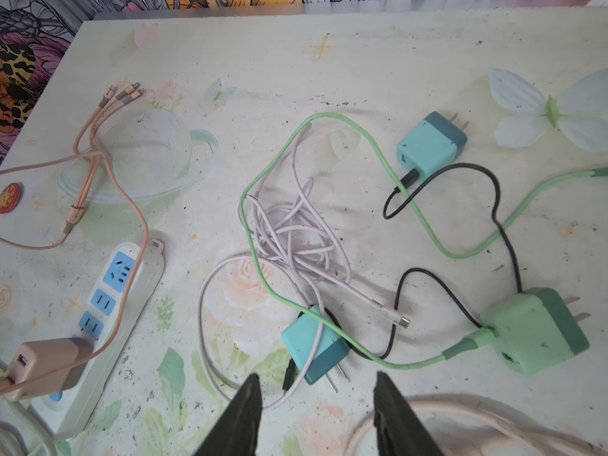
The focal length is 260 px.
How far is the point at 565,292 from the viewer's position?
0.181 meters

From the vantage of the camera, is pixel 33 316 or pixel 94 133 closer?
pixel 33 316

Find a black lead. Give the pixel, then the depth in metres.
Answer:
(413, 270), 0.216 metres

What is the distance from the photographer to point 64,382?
0.244 m

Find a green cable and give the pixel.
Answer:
(330, 115)

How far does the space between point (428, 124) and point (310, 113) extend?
0.444 feet

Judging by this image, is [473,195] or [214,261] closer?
[473,195]

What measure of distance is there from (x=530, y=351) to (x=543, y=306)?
0.029 meters

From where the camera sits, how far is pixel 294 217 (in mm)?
269

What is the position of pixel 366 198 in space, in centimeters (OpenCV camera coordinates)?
(6.3, -2.6, 25.2)

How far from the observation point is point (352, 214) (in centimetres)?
25.2

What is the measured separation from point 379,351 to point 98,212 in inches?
15.51

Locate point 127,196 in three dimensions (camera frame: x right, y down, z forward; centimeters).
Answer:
(-23.3, -3.8, 35.5)

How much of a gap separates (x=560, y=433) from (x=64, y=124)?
27.72 inches

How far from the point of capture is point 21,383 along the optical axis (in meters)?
0.218

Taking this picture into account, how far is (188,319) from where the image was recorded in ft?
0.894

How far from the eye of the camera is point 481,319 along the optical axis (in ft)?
0.598

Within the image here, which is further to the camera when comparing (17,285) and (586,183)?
(17,285)

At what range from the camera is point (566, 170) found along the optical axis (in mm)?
205
